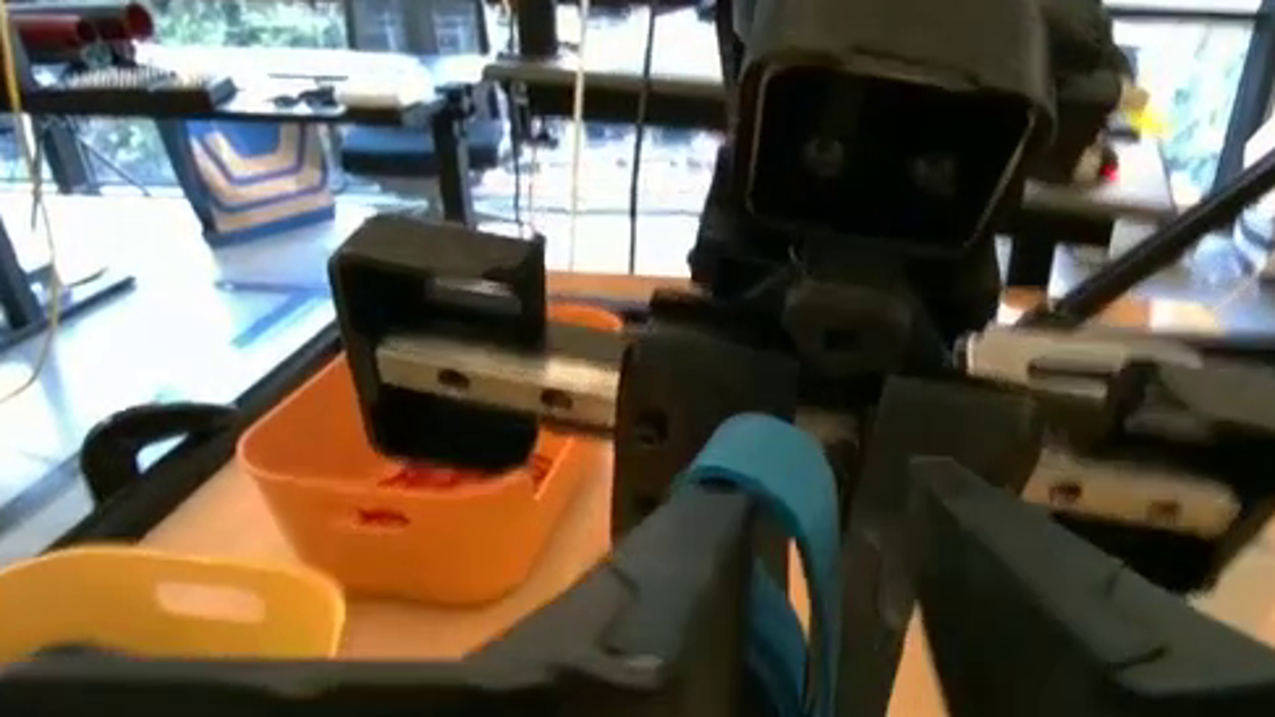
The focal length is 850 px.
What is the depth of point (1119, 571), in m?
0.07
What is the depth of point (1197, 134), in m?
3.27
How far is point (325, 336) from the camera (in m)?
0.64
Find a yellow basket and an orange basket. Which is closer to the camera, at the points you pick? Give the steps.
Yellow basket: pixel (134, 600), depth ≈ 33.7 cm
Orange basket: pixel (420, 532), depth ≈ 38.8 cm
Compare the depths: 33.7 < 38.8
Closer: yellow basket
